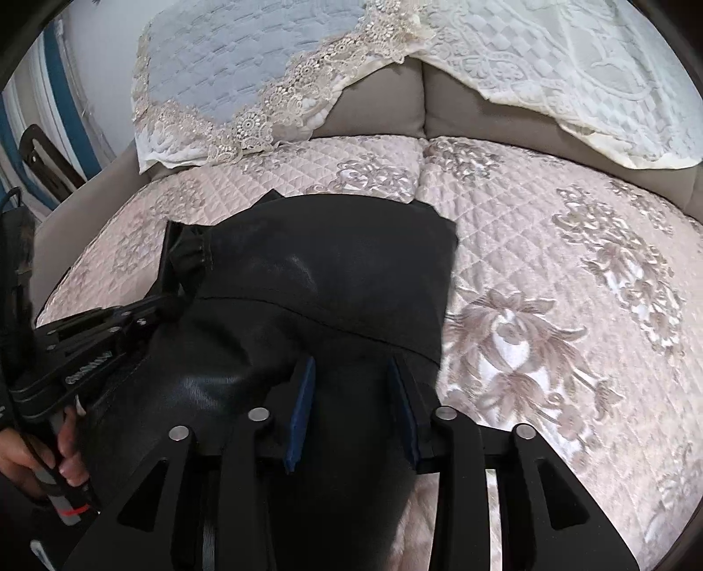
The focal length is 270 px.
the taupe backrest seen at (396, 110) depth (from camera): 39.4 centimetres
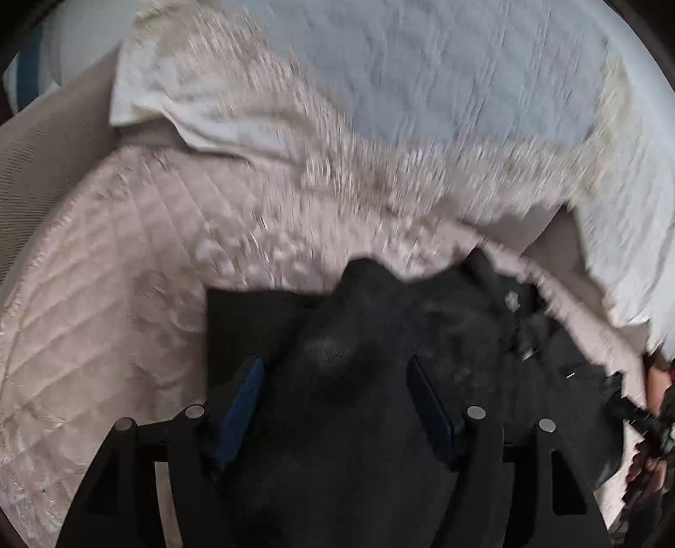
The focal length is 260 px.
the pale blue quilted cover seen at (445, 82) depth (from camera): 20.5 centimetres
